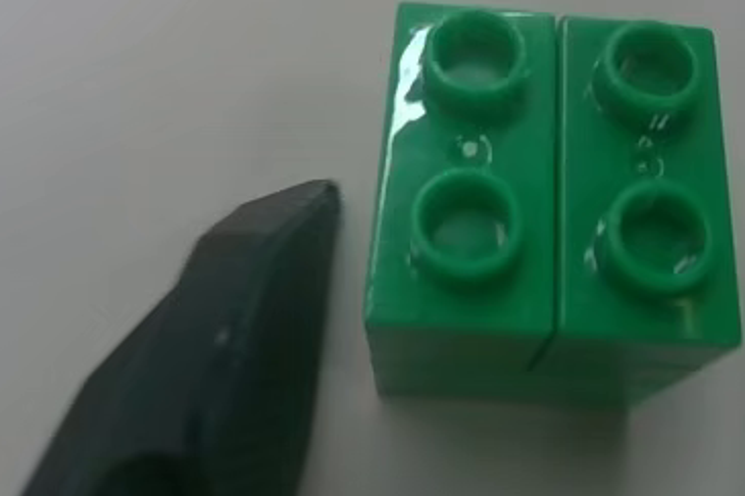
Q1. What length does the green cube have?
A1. Estimated 4.1 cm.

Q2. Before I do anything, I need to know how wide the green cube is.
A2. I'd put it at 1.7 cm.

